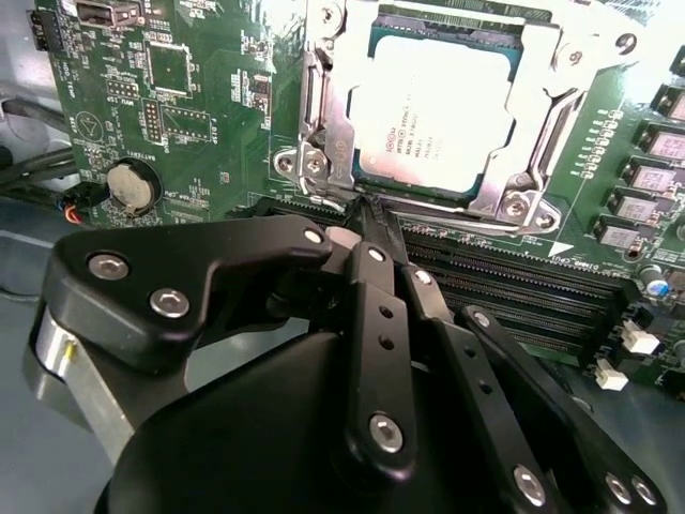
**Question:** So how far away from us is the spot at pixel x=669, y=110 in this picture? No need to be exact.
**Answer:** 12 centimetres

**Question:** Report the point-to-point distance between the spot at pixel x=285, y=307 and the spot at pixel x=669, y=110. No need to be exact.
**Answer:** 12 centimetres

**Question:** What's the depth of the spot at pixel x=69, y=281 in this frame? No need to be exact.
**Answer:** 7 centimetres

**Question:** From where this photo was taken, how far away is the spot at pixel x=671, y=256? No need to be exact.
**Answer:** 14 centimetres

